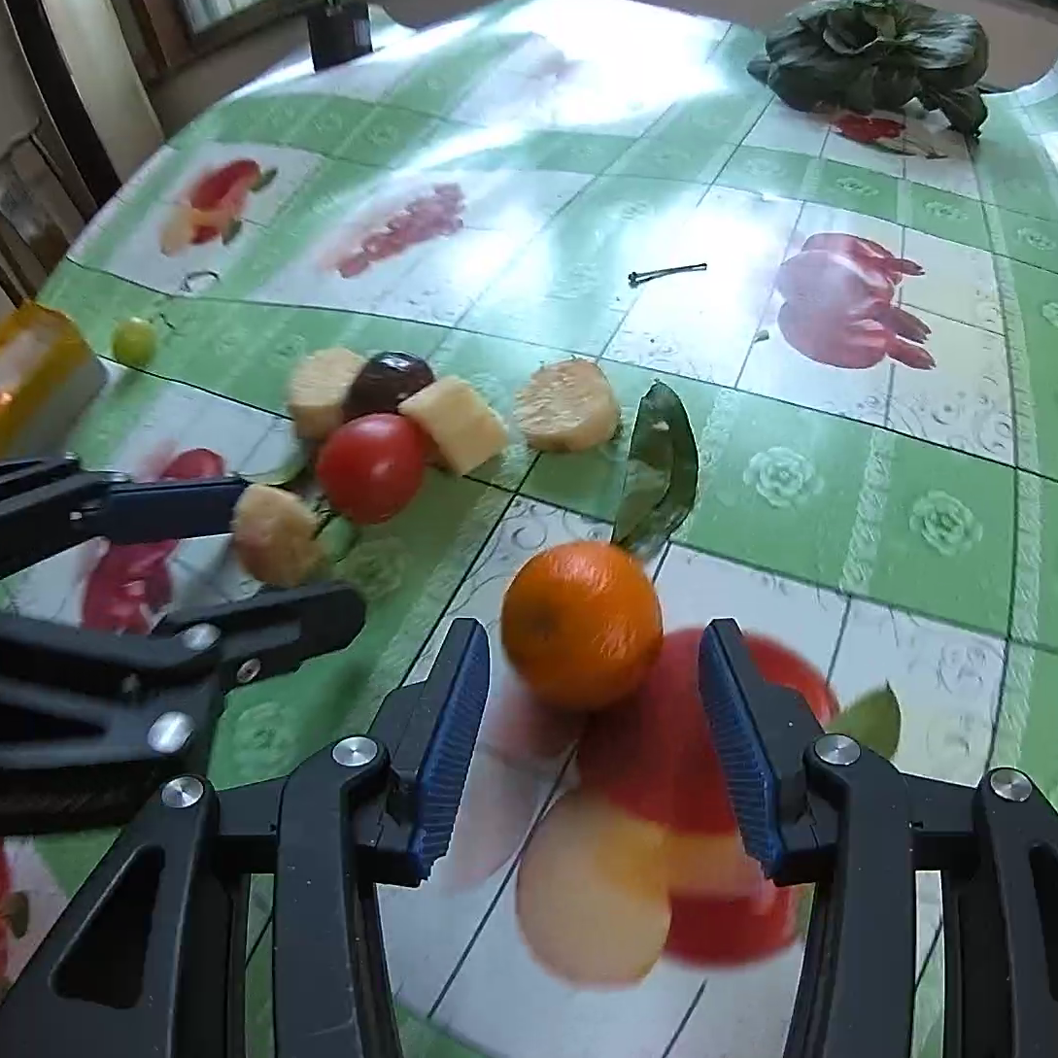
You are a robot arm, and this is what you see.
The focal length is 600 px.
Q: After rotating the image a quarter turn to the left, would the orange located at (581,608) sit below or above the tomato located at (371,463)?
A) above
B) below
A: A)
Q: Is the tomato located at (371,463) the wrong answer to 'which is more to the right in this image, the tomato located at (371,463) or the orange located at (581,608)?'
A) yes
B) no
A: A)
